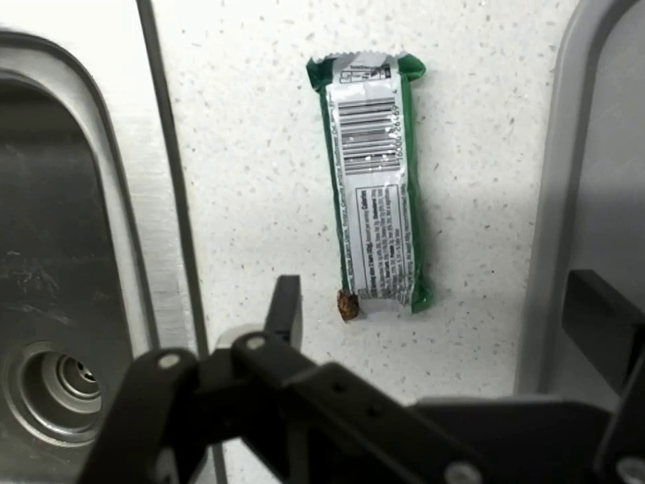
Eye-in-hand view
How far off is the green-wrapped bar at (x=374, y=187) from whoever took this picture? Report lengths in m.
~0.220 m
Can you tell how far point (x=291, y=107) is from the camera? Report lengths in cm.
~24.1 cm
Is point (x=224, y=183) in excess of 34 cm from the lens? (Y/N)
N
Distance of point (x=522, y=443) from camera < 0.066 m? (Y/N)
N
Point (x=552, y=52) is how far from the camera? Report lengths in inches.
~8.4 in
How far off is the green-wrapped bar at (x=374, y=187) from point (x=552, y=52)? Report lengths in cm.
~10.0 cm
